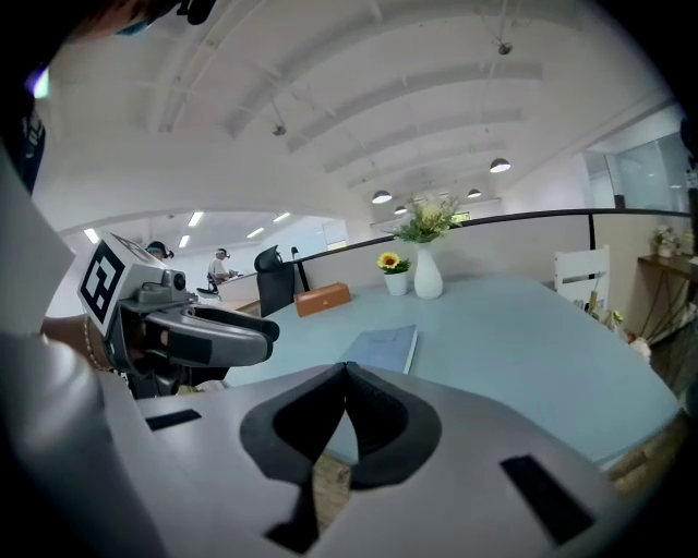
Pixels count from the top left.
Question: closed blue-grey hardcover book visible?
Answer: Yep

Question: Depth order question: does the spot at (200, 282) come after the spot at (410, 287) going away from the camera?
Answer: Yep

